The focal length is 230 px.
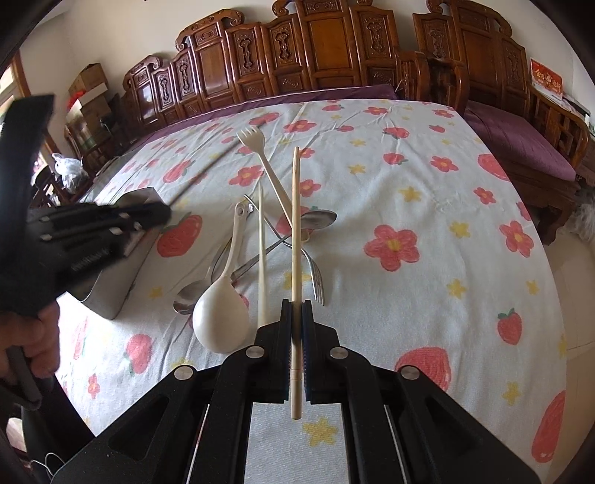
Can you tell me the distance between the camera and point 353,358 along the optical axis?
2.98 inches

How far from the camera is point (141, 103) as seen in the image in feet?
4.075

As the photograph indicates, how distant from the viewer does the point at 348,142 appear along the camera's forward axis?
34.7 cm

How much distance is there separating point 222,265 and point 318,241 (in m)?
0.107

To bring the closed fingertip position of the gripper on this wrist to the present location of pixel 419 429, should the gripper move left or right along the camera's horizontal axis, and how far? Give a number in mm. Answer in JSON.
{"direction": "right", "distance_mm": 32}

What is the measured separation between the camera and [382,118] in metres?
0.393

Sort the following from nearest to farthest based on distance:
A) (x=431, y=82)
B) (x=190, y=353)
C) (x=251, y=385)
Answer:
1. (x=251, y=385)
2. (x=190, y=353)
3. (x=431, y=82)

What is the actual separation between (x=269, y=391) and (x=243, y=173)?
34.1cm

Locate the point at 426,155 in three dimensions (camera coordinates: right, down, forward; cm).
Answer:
(20.1, -14.7, 29.0)

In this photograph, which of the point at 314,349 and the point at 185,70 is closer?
the point at 314,349

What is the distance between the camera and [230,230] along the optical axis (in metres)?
0.274

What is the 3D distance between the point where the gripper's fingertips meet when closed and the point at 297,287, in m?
0.016

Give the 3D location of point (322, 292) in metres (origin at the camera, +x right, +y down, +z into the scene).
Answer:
(0.023, 0.036, 0.199)

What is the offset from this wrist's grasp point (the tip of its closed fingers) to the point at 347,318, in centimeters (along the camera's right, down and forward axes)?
(4.1, 1.9, 5.1)

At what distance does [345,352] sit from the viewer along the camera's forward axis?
0.079m

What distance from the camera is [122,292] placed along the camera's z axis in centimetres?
24.0

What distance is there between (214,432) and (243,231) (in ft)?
0.779

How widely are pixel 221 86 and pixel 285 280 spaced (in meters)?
1.416

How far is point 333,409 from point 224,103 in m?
1.521

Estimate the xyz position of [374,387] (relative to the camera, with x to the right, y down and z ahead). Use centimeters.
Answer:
(2.5, 4.3, 6.0)

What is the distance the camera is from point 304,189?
11.41 inches

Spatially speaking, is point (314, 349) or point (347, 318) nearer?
point (314, 349)

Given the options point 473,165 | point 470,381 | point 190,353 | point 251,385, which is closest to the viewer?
point 251,385

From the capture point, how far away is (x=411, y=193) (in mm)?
249

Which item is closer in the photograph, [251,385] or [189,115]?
[251,385]

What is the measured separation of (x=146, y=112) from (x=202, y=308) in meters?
1.956

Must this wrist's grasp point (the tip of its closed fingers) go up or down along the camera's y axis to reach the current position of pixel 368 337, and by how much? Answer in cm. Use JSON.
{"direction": "down", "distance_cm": 3.2}
